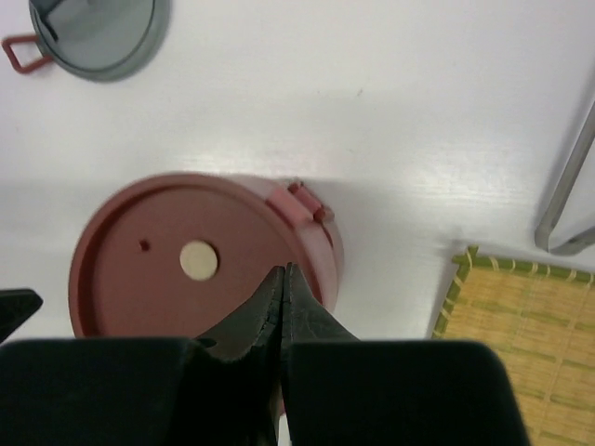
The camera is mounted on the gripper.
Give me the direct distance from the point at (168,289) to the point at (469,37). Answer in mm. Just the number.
296
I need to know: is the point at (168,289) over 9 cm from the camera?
yep
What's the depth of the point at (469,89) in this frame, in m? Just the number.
0.30
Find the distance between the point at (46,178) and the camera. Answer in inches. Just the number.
15
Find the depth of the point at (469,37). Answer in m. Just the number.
0.29
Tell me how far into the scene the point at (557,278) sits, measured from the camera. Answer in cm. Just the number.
29
